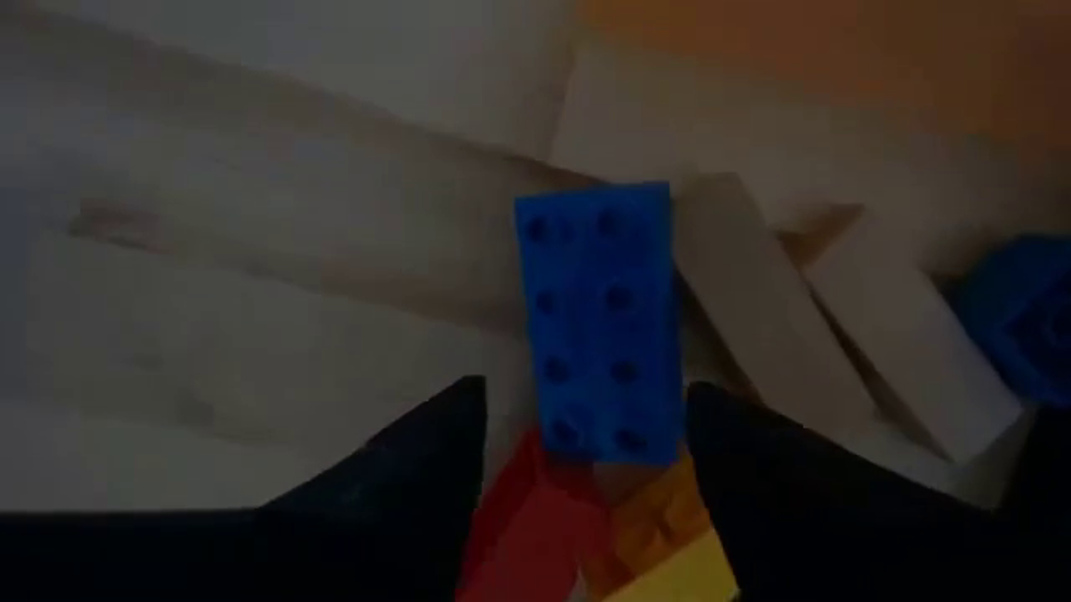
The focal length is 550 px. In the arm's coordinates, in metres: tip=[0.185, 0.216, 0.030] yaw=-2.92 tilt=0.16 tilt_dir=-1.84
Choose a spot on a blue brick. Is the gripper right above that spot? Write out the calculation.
Blue brick: pixel (598, 318)
Going straight down, the gripper lands at: (581, 366)
Error right in the image ≈ 0.004 m
Error up in the image ≈ 0.011 m
Image right, in the arm's axes = (cos(yaw), sin(yaw)) = (cos(-2.92), sin(-2.92)) = (-0.976, -0.220)
Image up, in the arm's axes = (-sin(yaw), cos(yaw)) = (0.220, -0.976)
Move = error right * image right + error up * image up = 0.004 * (-0.976, -0.220) + 0.011 * (0.220, -0.976) = (-0.001, -0.012) m
New position = tip + move = (0.185, 0.216) + (-0.001, -0.012) = (0.184, 0.204) m
Length of the move = sqrt((-0.001)^2 + (-0.012)^2) = 0.012 m
Lined up (within 0.02 m)? 0.012 < 0.02, so yes
